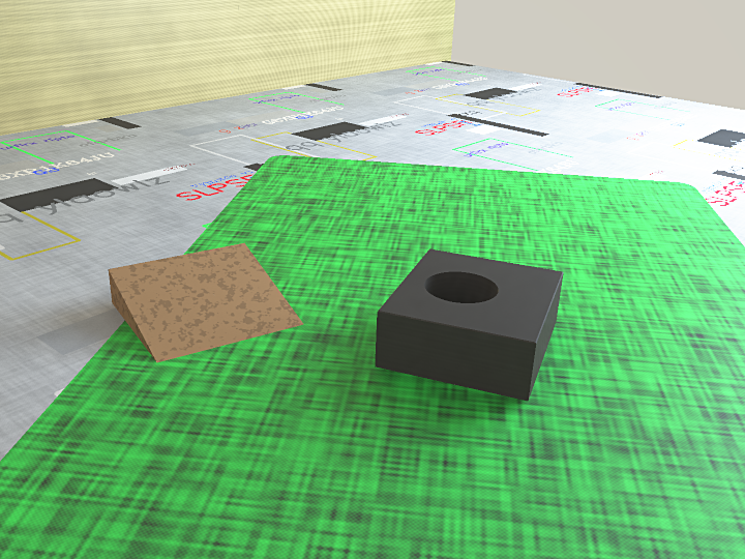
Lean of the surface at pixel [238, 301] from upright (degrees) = 75
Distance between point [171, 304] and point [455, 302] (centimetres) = 14.4
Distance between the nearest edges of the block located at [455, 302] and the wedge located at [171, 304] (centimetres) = 4.8
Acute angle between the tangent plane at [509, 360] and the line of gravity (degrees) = 0
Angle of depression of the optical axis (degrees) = 25
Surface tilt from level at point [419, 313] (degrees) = 1
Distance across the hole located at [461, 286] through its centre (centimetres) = 3.6
